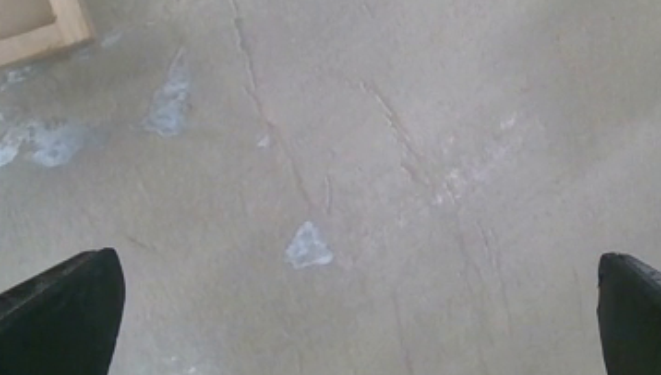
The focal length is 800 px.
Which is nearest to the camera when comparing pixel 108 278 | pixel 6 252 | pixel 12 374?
pixel 12 374

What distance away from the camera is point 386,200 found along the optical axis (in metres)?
0.30

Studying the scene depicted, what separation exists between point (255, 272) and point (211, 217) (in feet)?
0.09

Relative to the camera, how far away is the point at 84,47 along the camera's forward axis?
0.26 m

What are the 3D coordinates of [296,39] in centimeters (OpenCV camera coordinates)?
(-1.1, -5.2, 27.7)

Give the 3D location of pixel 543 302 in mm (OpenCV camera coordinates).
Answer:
(87, 46, 320)

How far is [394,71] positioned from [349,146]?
3.2 centimetres

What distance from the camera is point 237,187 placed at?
0.28m

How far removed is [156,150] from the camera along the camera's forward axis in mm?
273

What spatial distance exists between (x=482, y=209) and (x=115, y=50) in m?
0.15

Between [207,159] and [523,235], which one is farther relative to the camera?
[523,235]

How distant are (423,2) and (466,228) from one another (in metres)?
0.09

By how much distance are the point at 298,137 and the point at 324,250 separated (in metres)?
0.04

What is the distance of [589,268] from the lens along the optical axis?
1.058 ft

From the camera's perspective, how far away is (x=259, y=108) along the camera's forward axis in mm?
278

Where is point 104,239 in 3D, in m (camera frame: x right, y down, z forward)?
(-0.075, 0.017, 0.274)

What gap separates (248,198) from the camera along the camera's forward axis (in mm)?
283

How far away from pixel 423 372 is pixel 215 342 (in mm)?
82

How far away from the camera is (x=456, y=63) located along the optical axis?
0.959 feet

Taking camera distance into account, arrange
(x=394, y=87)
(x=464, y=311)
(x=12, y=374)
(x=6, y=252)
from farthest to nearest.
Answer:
(x=464, y=311) > (x=394, y=87) > (x=6, y=252) > (x=12, y=374)

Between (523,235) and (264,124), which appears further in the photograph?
(523,235)

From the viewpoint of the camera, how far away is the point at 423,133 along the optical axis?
11.59 inches

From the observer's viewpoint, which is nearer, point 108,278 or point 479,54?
point 108,278
